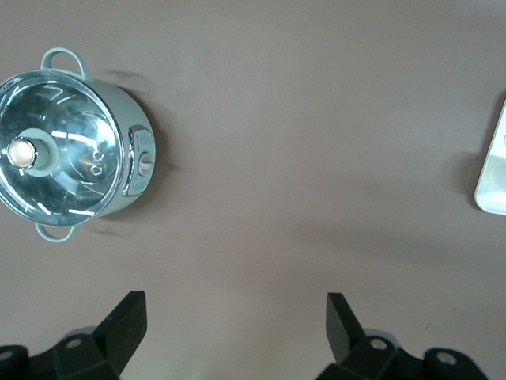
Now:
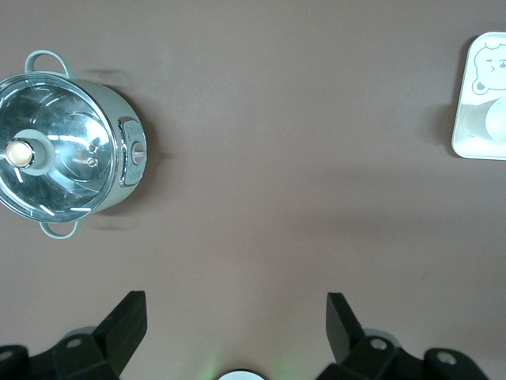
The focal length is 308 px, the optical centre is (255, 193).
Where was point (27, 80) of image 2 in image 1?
[40, 77]
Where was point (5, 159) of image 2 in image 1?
[6, 156]
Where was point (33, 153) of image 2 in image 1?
[36, 154]
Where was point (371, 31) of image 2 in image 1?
[405, 67]
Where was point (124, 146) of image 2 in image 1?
[132, 154]
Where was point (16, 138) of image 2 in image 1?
[20, 136]
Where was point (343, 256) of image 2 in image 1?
[344, 294]
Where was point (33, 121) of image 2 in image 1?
[43, 118]
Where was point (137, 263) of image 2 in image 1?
[131, 272]
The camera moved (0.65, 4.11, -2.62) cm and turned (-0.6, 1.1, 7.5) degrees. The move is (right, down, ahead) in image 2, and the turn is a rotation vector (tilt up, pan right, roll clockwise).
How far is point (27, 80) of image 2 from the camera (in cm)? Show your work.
Match in image 1: (40, 77)
Lens distortion: small
Corrected for the turn = (40, 77) rotated by (0.6, -1.1, -7.5) degrees = (16, 102)
Shift in y = 102 - 80 = 22 px
Pixels from centre = 102 - 193 = -91 px
Depth = (focal length * move down - pixels from centre * move ahead) / shift = (308 * 4.11 - (-91) * (-2.62)) / 22 = (1265.88 - 238.42) / 22 = 1027.46 / 22 = 46.7 cm
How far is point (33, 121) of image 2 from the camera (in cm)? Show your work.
Match in image 1: (43, 118)
Lens distortion: small
Corrected for the turn = (43, 118) rotated by (0.6, -1.1, -7.5) degrees = (25, 143)
Shift in y = 143 - 121 = 22 px
Pixels from centre = 143 - 193 = -50 px
Depth = (focal length * move down - pixels from centre * move ahead) / shift = (308 * 4.11 - (-50) * (-2.62)) / 22 = (1265.88 - 131) / 22 = 1134.88 / 22 = 51.6 cm
